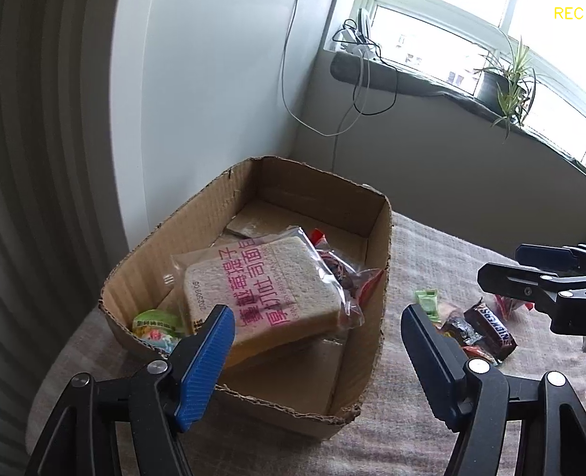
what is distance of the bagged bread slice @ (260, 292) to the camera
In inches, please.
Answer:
Around 7.6 in.
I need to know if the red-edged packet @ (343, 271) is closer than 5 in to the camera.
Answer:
No
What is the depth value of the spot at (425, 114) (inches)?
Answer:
25.7 in.
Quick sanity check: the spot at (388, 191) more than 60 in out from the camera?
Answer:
No
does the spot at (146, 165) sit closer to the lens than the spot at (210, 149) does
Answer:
Yes
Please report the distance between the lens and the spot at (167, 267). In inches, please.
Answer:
About 8.7 in from the camera.
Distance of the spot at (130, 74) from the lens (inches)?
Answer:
Somewhere near 6.3 in.
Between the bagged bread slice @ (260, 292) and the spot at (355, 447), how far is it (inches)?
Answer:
It comes to 5.1 in.
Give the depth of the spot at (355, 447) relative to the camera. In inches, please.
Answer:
Somewhere near 6.2 in.
